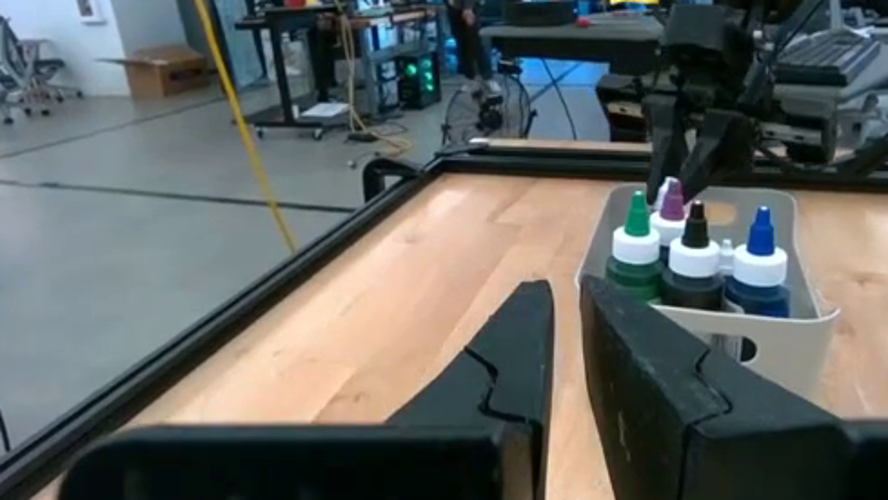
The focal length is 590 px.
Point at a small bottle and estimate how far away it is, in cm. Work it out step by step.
Position in the image: (632, 264)
Opposite edges: (613, 243), (658, 247)
Size in the image = √((658 − 613)² + (247 − 243)²) = 45 px
True size ≈ 2.6 cm
Depth = focal length × true size ÷ size in the image = 590 × 2.6 ÷ 45 = 34.1 cm
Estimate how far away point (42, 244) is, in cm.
281.4
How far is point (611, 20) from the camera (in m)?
1.257
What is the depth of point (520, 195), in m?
0.724
